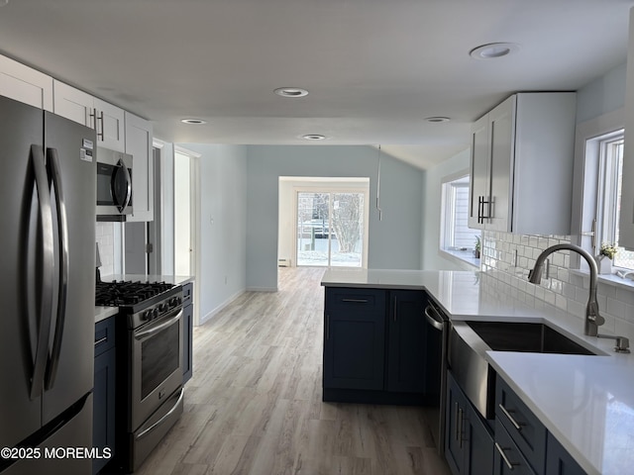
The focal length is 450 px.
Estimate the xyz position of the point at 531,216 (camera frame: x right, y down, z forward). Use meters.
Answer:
(1.19, -0.12, 2.47)

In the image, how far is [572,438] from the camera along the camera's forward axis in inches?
40.9

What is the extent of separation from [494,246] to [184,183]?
12.3ft

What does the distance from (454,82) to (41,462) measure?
8.06ft

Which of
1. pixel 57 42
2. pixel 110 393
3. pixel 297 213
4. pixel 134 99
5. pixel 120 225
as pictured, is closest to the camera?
pixel 57 42

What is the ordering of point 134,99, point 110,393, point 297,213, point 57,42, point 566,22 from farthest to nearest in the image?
point 297,213
point 134,99
point 110,393
point 57,42
point 566,22

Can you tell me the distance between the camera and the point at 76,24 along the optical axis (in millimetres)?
1660

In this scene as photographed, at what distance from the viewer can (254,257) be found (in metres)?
7.98

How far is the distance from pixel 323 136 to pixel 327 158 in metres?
3.95

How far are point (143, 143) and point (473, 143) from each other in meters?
2.45

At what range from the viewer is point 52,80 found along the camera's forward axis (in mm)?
2279

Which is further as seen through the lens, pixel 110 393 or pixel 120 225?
pixel 120 225

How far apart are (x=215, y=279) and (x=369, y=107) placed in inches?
157

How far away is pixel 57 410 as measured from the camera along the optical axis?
1741mm

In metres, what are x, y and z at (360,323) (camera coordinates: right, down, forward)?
(0.31, 0.62, 3.25)

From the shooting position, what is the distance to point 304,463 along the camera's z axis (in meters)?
2.54

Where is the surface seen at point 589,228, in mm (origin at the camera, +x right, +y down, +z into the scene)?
(1409, -49, 2305)

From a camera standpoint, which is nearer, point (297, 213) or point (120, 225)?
point (120, 225)

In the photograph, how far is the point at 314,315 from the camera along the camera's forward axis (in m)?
6.24

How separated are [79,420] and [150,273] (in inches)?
107

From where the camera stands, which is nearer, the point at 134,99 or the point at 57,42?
the point at 57,42

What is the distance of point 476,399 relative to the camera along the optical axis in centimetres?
185

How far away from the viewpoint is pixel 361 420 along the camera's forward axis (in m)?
3.11
